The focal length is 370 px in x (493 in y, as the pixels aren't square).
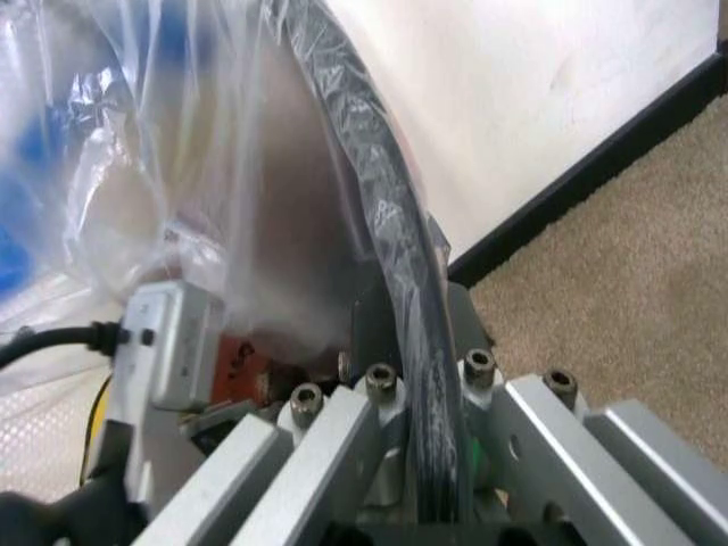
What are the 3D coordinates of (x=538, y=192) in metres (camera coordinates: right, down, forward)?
(0.239, -0.084, 0.493)

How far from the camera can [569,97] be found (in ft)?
1.414

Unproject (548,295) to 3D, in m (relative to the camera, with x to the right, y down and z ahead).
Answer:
(0.247, 0.018, 0.482)

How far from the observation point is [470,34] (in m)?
0.373

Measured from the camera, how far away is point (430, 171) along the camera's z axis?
446 millimetres

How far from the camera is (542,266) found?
50.1cm

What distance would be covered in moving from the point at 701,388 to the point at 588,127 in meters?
0.248

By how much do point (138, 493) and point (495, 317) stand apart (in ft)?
1.505

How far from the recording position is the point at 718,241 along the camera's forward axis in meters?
0.399

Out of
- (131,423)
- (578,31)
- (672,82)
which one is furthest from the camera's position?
(672,82)

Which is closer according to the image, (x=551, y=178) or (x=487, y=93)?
(x=487, y=93)

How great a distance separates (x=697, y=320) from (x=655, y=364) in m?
0.054

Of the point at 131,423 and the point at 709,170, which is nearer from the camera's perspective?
the point at 131,423

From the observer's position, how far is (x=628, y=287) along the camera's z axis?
43.1 centimetres

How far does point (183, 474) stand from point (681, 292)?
0.494 metres

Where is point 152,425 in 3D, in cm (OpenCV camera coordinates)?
(-8.7, 4.7, 15.4)

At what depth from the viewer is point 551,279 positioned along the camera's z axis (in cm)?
48.8

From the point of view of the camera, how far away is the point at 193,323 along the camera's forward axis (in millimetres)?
170

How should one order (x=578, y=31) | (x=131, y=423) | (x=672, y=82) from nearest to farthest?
(x=131, y=423), (x=578, y=31), (x=672, y=82)

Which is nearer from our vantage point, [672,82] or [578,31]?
[578,31]

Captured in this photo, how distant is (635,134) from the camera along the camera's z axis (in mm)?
468

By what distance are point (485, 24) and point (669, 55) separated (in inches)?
9.73

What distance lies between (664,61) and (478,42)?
248 millimetres
